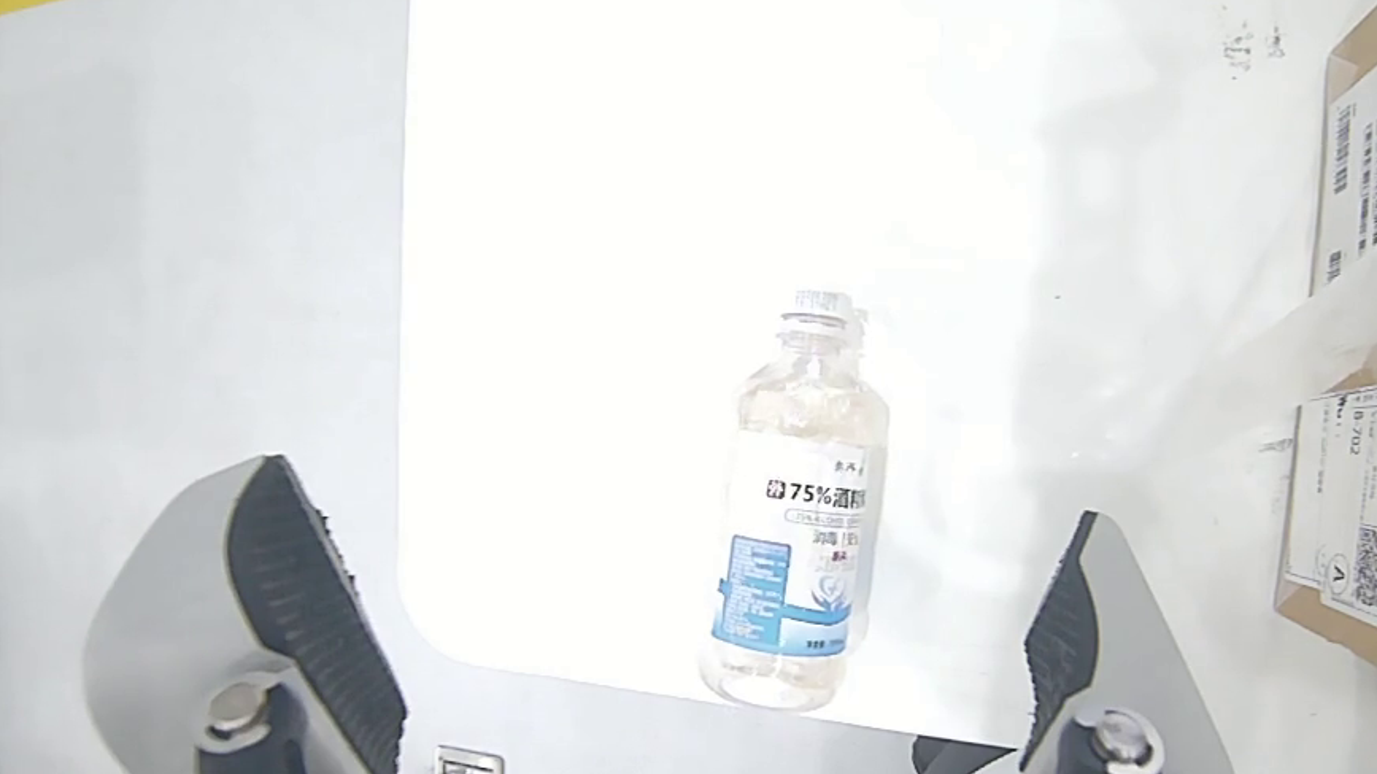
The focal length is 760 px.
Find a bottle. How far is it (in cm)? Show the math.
Pixel: (796, 542)
Opposite edges: (773, 706), (829, 292)
Apparent span = sqrt((829 - 773)^2 + (706 - 292)^2) = 418 px
Actual span ≈ 17.7 cm
Distance from the camera = focal length * actual span / apparent span = 760 * 17.7 / 418 = 32.2 cm
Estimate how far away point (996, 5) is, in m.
0.330
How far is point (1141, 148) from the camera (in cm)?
32.0
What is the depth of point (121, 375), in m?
1.252
